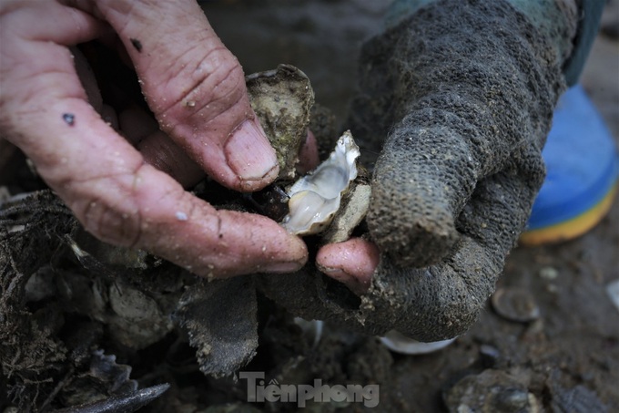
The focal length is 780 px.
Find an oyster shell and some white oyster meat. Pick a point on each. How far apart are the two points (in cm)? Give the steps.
Oyster shell: at (282, 111), depth ≈ 23.0 cm
White oyster meat: at (322, 190), depth ≈ 23.1 cm
Offset in the image plane ≈ 2.6 cm
Depth offset = 23.1 - 23.0 = 0.1 cm
Straight-line distance = sqrt(offset in the image plane^2 + depth offset^2) = sqrt(2.6^2 + 0.1^2) = 2.6 cm
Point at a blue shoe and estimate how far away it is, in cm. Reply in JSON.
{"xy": [574, 172], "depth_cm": 37.7}
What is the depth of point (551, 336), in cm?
32.6
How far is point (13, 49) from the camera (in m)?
0.187
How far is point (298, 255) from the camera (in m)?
0.200
